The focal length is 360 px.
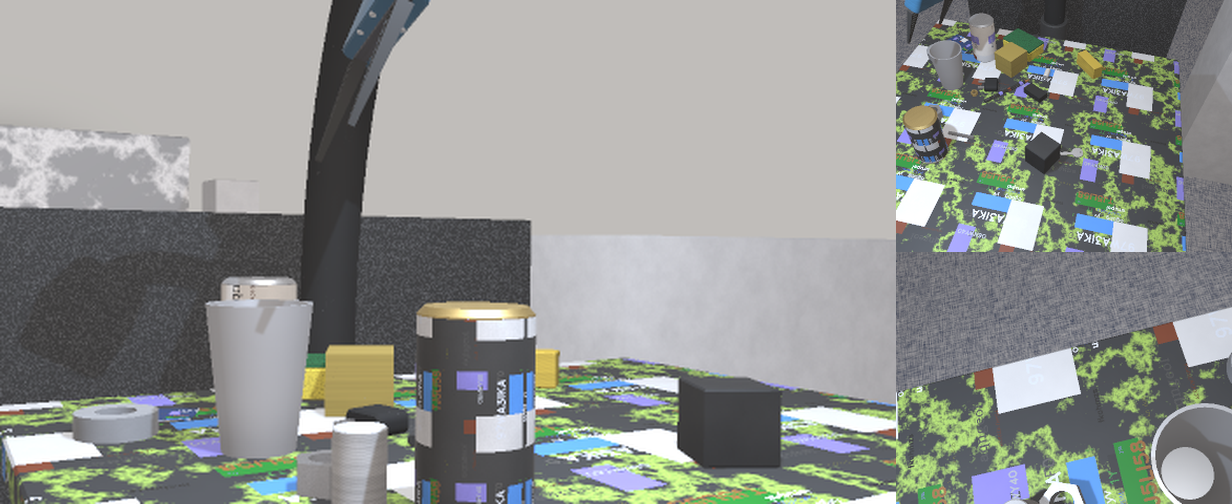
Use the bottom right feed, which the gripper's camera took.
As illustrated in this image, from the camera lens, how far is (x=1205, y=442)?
31.6 centimetres

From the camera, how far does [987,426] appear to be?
1.298 feet

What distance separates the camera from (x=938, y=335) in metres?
1.605

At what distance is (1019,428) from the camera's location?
388 mm

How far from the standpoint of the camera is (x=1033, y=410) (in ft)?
1.287

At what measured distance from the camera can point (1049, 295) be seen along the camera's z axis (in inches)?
61.91

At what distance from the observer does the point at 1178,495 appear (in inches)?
13.08

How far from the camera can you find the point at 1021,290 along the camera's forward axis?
5.275 feet

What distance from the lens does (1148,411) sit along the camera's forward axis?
0.369m
